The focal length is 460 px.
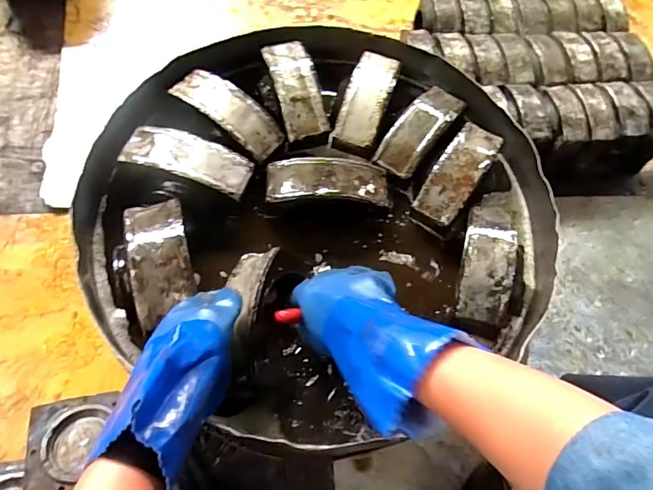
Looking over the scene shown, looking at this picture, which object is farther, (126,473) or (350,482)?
(350,482)

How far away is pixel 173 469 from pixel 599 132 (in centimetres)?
101.5

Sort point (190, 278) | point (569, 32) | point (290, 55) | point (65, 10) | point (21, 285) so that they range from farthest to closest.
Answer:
point (65, 10) > point (569, 32) > point (21, 285) > point (290, 55) > point (190, 278)

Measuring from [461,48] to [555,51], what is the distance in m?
0.224

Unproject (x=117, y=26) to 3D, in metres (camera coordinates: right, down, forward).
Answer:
(-0.562, -0.590, 1.267)

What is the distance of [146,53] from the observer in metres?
1.252

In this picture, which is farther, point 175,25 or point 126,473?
point 175,25

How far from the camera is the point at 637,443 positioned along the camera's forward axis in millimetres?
233

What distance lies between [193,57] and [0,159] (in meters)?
0.703

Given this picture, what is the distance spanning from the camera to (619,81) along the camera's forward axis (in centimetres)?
104.6

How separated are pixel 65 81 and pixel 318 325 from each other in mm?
1096

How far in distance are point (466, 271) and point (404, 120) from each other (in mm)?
228

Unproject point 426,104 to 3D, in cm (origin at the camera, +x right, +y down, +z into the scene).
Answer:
(14.2, -19.9, 64.9)

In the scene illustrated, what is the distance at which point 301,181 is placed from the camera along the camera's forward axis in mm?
590

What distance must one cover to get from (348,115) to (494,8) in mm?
740

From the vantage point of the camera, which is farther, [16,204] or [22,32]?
[22,32]

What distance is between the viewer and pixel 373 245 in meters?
0.608

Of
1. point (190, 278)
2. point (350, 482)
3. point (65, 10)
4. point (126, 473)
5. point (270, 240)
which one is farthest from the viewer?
point (65, 10)

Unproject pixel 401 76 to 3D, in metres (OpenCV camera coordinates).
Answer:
(0.121, -0.269, 0.736)

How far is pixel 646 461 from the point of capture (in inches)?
8.65

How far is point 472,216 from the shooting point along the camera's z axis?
58.2 cm

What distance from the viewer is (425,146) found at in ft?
2.040

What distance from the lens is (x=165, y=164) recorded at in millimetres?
565
